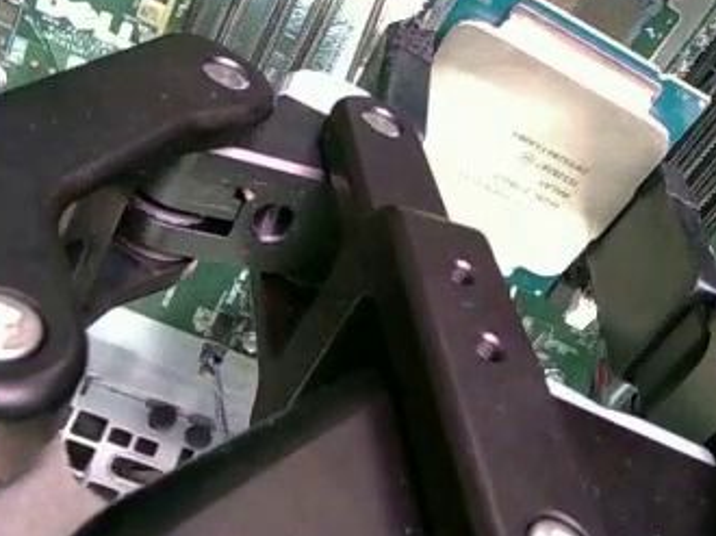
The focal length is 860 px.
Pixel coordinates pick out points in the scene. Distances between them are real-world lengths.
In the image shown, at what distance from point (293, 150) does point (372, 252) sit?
0.024m

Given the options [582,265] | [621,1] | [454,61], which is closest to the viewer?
[454,61]

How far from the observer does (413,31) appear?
13.9cm

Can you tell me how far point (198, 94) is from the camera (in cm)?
10.0

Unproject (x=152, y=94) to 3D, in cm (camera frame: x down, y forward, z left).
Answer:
(-1.9, 9.6, 2.2)

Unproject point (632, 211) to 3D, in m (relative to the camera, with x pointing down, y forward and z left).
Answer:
(-0.010, 0.146, -0.048)

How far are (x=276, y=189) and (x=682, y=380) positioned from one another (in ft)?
0.202

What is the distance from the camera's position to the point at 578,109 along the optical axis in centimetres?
13.6

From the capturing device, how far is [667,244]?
5.23 inches

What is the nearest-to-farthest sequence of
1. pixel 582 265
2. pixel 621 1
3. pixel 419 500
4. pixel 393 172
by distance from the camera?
1. pixel 419 500
2. pixel 393 172
3. pixel 621 1
4. pixel 582 265

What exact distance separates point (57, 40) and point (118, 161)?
16.5 cm

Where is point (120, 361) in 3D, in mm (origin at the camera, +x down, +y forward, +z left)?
(34, 329, 86)

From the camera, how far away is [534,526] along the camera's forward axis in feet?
0.209

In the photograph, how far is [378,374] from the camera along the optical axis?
0.081 metres

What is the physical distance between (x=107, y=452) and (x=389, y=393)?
273 millimetres

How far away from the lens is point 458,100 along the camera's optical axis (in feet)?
0.450

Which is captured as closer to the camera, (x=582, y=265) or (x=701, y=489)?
(x=701, y=489)

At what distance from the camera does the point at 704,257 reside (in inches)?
5.02

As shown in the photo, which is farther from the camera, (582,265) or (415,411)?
(582,265)

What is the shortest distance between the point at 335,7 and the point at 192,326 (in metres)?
0.126

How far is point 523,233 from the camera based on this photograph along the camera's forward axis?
6.00 inches

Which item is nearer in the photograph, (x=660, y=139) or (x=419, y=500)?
(x=419, y=500)

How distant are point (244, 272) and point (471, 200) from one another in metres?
0.142
